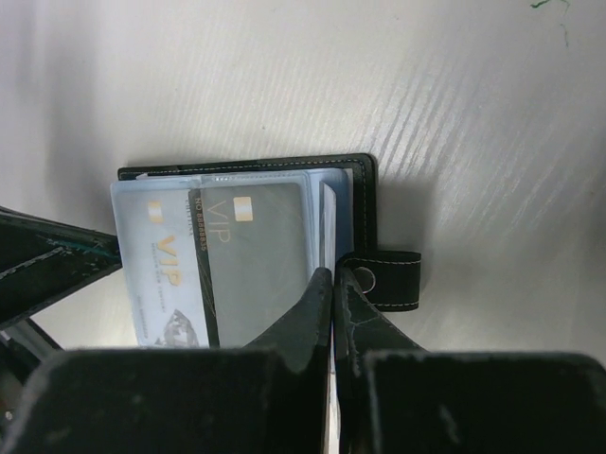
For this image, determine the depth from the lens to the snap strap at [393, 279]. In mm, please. 162 millimeters
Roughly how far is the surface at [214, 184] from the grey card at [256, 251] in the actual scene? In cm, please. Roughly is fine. 4 centimeters
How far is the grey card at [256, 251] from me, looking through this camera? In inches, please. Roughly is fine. 8 inches
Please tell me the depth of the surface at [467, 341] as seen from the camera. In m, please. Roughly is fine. 0.16 meters
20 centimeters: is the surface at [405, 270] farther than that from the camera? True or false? false
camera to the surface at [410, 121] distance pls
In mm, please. 153 millimeters
